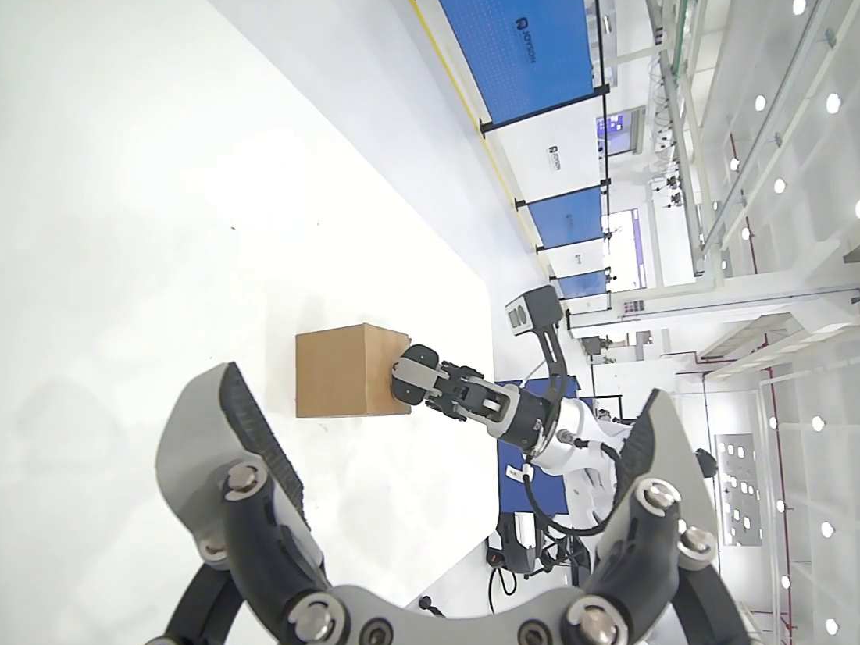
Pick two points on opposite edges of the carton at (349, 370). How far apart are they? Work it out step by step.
Actual span ≈ 9.0 cm
Edge pixels: (296, 371), (391, 370)
Apparent span = √((391 − 296)² + (371 − 370)²) = 95 px
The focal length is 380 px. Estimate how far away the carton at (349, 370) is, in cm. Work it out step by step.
Distance = focal length × actual span ÷ apparent span = 380 × 9.0 ÷ 95 = 36.0 cm
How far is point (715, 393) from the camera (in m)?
6.010
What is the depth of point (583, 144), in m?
3.621
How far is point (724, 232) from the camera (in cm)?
558.9
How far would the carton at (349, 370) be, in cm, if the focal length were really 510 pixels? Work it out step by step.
Distance = focal length × actual span ÷ apparent span = 510 × 9.0 ÷ 95 = 48.3 cm
